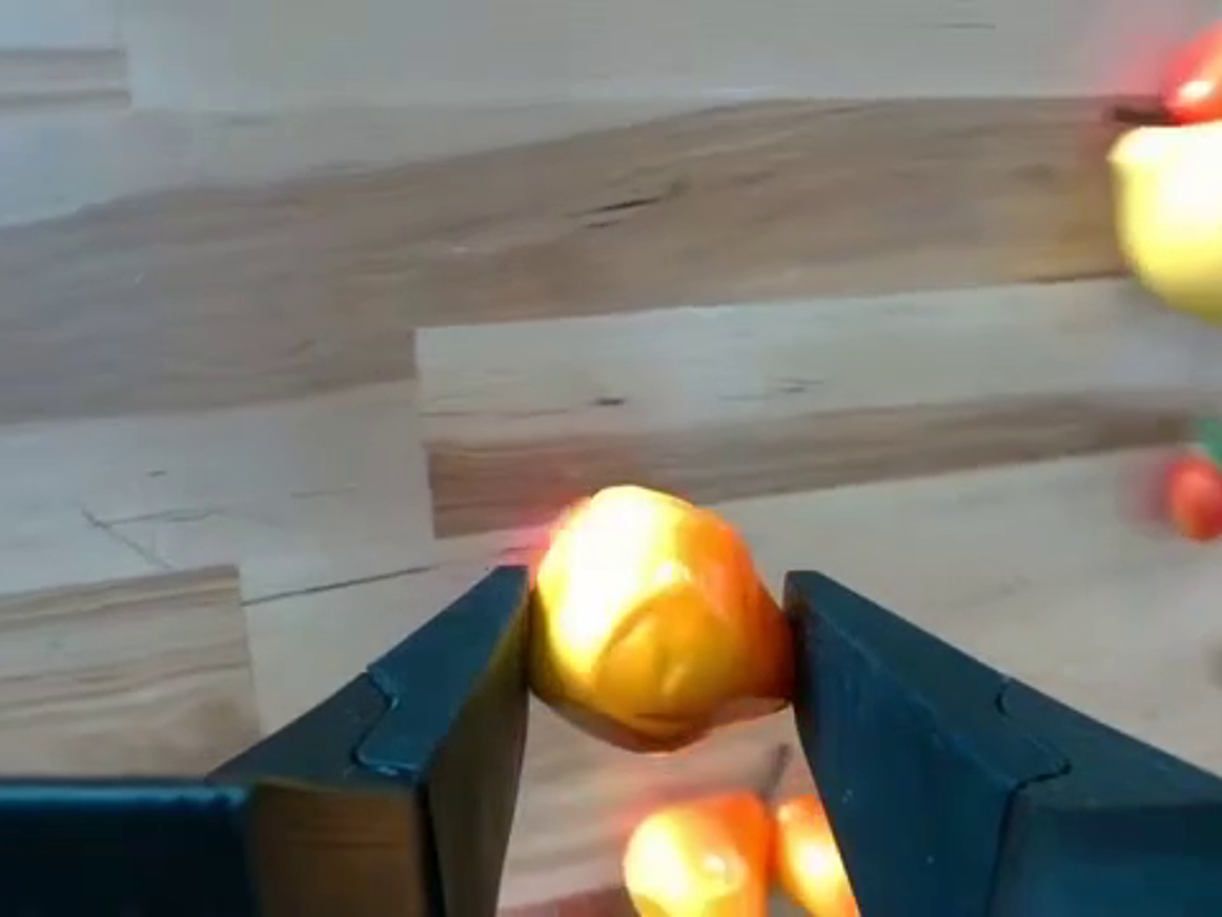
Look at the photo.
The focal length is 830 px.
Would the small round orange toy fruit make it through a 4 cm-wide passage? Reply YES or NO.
YES
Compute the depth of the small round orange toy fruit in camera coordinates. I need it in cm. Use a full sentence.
Seen from the camera, the small round orange toy fruit lies at a depth of 8.4 cm.
